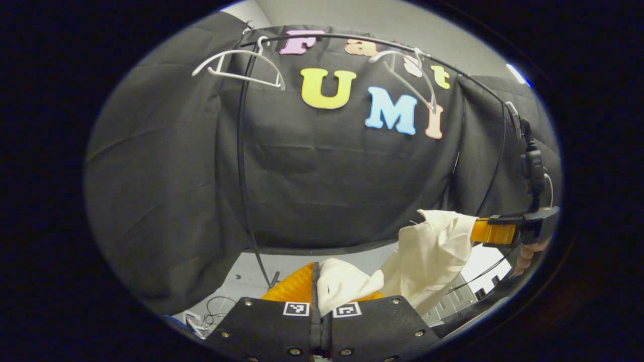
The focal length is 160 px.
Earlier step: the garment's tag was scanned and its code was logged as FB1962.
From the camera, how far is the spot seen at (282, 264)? 101.3 cm
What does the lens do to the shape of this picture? Round fisheye view with black corners
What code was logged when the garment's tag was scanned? FB1962
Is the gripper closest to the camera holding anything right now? Yes, it is pinching a piece of white or cream fabric.
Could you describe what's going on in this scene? A gripper in the foreground holds white fabric, which stretches toward another orange and black gripper on the right. Behind them, a dark cloth backdrop carries colourful letters, and pale hangers hang from a curved dark rail.
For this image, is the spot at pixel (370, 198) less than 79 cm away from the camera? No
